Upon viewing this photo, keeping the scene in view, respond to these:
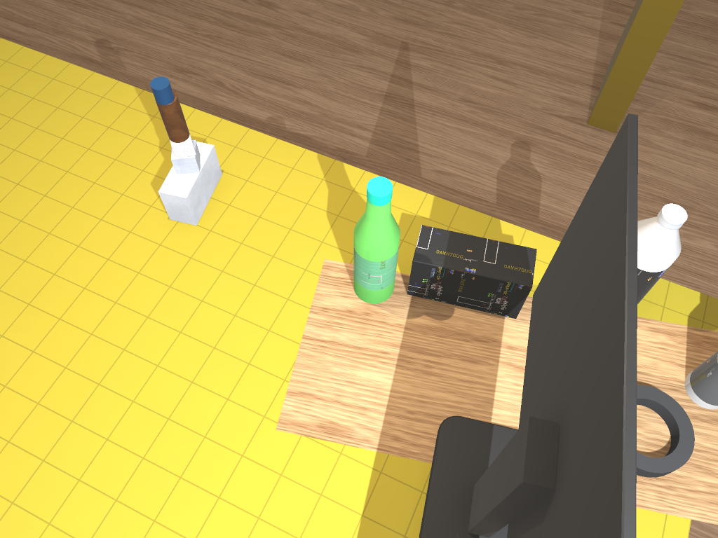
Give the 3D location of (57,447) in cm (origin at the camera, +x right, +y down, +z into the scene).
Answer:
(-38.4, 22.7, 77.1)

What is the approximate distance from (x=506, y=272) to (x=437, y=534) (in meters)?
0.336

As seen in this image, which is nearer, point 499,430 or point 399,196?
point 499,430

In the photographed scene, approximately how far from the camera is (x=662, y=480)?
0.757 meters

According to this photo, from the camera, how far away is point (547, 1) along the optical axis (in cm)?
243.7

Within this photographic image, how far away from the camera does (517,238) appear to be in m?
0.945

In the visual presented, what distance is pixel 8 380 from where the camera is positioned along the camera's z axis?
0.817m

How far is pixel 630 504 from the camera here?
0.343m

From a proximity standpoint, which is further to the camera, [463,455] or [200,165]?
[200,165]

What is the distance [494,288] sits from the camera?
81.7 centimetres

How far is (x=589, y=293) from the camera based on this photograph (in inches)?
19.95

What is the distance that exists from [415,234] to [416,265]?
0.139 metres

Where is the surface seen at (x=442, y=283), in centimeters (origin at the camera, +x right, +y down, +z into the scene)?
(11.5, 2.0, 84.0)

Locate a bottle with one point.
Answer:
[376,244]

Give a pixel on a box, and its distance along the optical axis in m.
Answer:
(472, 272), 0.803 m

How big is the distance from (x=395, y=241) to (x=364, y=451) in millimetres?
270

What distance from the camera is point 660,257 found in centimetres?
75.6

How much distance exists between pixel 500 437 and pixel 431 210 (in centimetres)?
37.3

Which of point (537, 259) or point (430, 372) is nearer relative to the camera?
point (430, 372)
